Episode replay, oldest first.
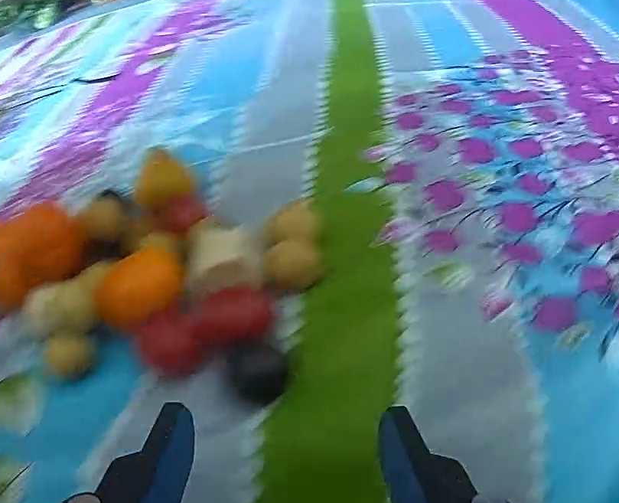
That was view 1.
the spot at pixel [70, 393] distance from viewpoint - 18 centimetres
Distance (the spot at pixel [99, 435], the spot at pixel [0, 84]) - 72 centimetres
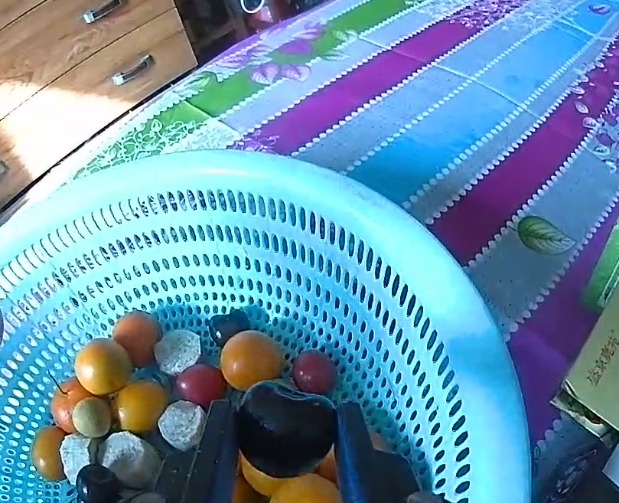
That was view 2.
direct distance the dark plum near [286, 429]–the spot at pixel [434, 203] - 29 centimetres
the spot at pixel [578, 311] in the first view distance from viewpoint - 16 centimetres
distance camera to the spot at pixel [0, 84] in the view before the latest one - 62 centimetres
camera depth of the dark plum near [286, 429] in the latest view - 11 centimetres
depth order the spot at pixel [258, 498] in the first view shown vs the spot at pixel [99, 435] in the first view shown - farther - the spot at pixel [99, 435] in the first view shown
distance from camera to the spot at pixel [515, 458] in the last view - 14 centimetres
